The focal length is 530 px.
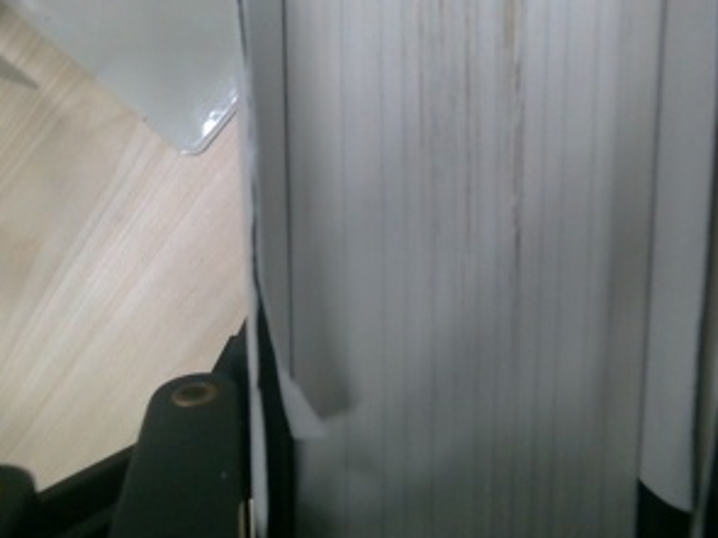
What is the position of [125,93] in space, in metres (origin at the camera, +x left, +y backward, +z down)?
(0.112, -0.253, -0.084)

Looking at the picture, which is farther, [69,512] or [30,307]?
[30,307]

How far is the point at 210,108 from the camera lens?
255 millimetres

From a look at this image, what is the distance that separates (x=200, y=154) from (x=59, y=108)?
7.0 cm

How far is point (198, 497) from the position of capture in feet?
0.180

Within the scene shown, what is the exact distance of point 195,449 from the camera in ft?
0.203

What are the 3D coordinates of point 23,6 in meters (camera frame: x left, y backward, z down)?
(0.157, -0.246, -0.123)

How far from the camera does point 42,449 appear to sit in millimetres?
278

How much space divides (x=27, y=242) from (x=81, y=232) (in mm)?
27

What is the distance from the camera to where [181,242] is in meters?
0.265

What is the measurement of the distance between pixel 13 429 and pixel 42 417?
17 mm

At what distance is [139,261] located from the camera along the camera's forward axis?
0.265 meters

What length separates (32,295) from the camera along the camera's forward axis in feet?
0.874

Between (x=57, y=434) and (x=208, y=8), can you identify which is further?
(x=57, y=434)

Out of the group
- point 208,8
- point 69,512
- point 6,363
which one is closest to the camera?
point 69,512

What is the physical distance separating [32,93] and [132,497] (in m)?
0.261

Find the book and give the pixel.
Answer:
[480,222]

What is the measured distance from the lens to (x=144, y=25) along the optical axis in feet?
0.815
